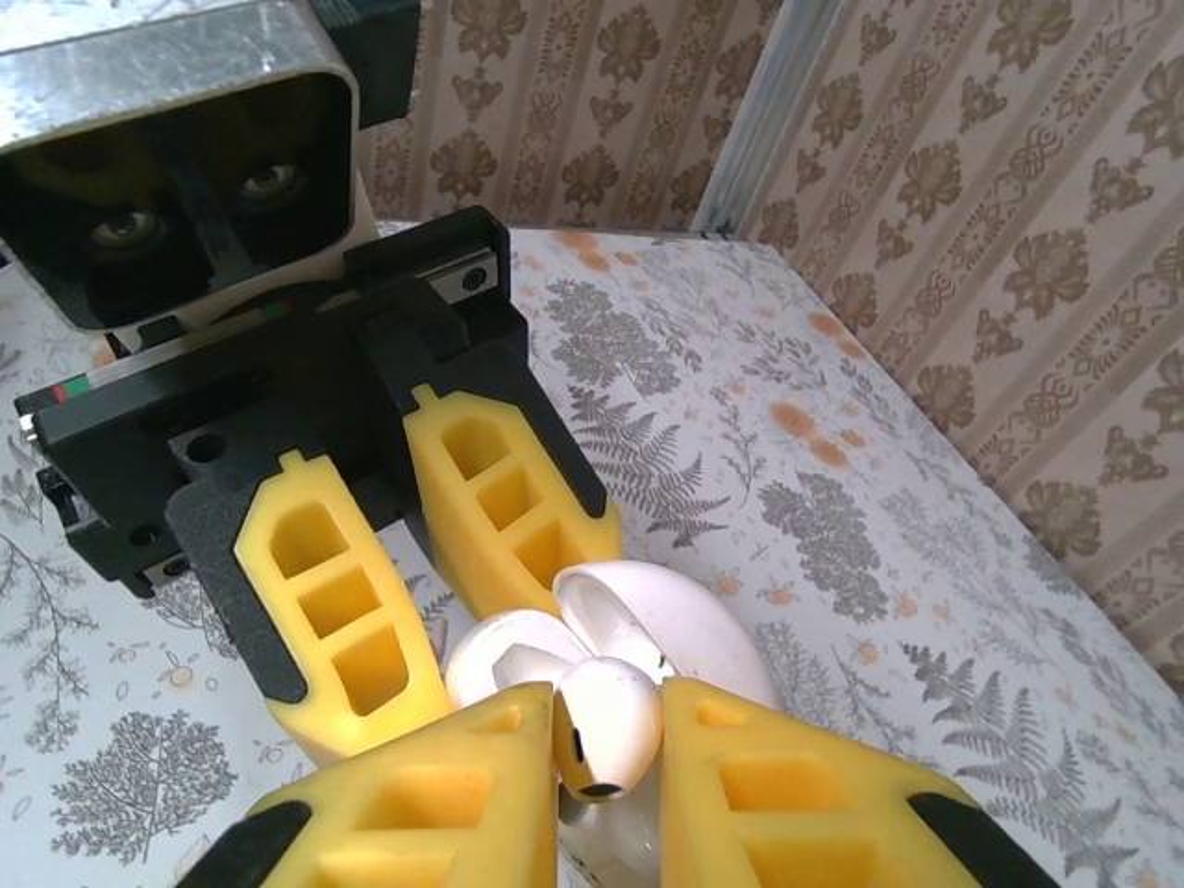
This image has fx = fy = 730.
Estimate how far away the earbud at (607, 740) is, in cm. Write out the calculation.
True size ~ 1.6 cm
Edge pixels: (607, 659), (607, 800)
Size in pixels = 800 - 659 = 141 px
Distance from the camera = focal length * true size / size in pixels = 730 * 1.6 / 141 = 8.3 cm
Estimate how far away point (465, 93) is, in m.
0.666
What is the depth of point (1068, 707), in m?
0.462
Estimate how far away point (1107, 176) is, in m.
0.520
